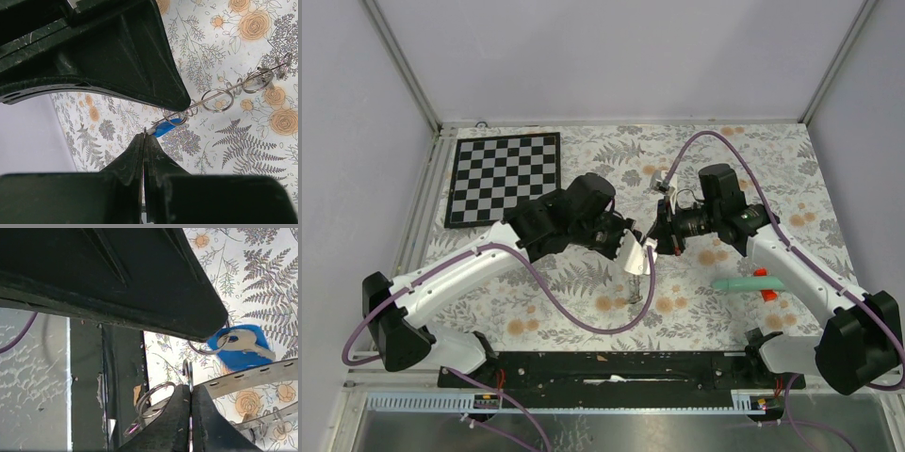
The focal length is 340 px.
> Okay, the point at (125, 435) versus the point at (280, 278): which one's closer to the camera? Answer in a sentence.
It looks like the point at (280, 278) is nearer.
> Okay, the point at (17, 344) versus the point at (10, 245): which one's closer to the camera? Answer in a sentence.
It looks like the point at (10, 245) is nearer.
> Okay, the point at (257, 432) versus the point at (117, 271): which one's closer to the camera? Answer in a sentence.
It looks like the point at (117, 271) is nearer.
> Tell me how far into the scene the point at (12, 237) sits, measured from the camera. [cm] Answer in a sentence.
It's roughly 9.3 cm from the lens.
